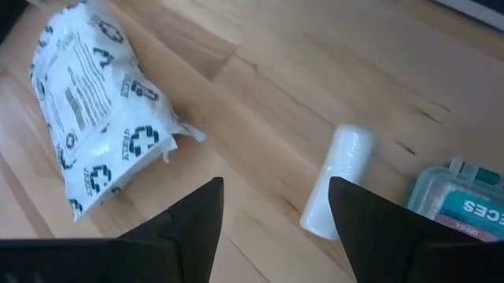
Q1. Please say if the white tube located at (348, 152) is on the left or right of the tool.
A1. right

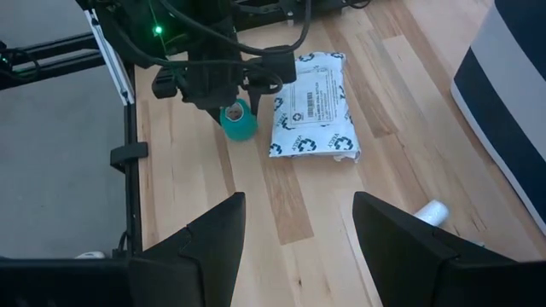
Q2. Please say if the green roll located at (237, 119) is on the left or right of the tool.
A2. left

